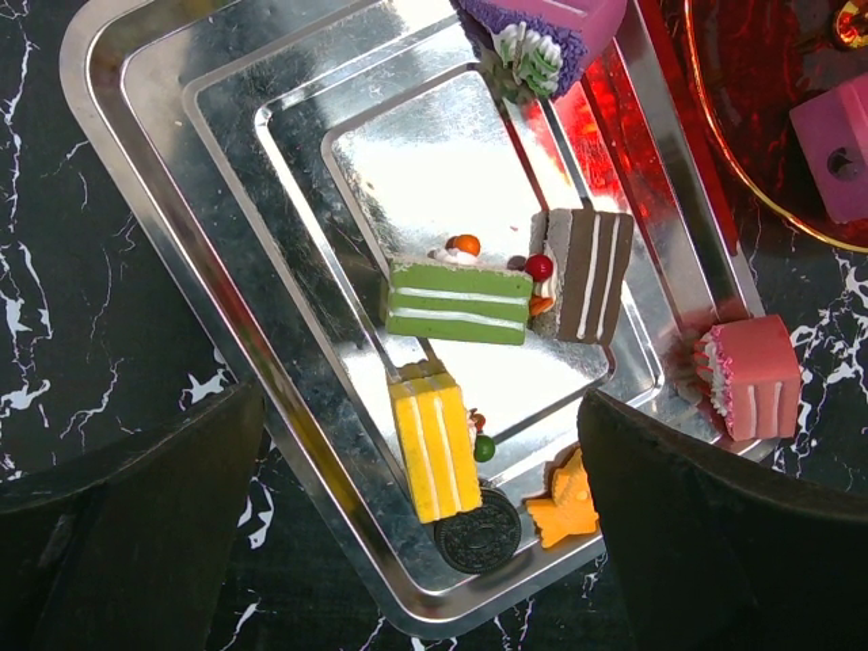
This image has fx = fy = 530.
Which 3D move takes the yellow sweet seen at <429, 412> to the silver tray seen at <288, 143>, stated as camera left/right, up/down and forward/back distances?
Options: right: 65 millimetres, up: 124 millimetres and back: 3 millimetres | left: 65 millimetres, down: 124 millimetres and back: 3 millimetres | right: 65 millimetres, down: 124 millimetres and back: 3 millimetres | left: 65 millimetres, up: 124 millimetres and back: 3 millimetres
left: 65 millimetres, up: 124 millimetres and back: 3 millimetres
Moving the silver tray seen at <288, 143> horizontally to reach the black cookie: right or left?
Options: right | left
right
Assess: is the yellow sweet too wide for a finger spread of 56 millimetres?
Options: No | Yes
No
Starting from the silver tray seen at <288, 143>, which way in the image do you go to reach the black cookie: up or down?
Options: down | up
down
